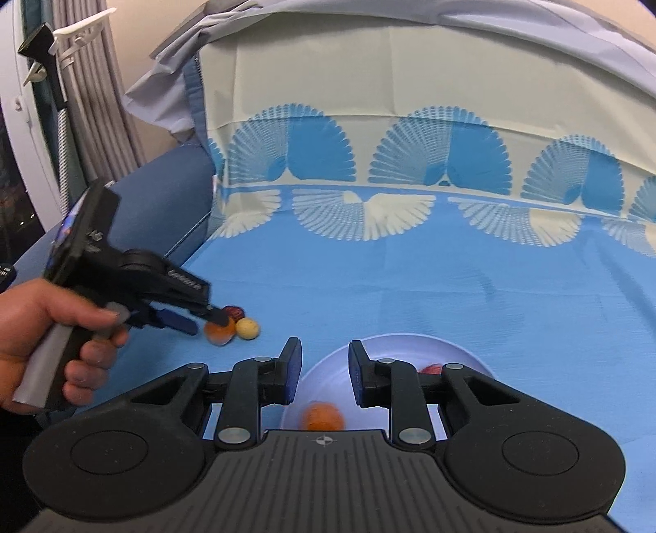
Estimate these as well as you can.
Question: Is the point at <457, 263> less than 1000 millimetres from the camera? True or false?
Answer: True.

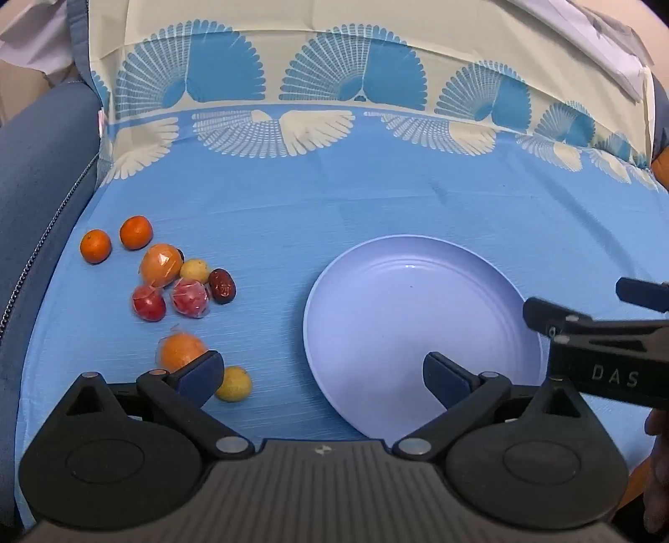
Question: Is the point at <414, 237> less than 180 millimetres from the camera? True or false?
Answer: False.

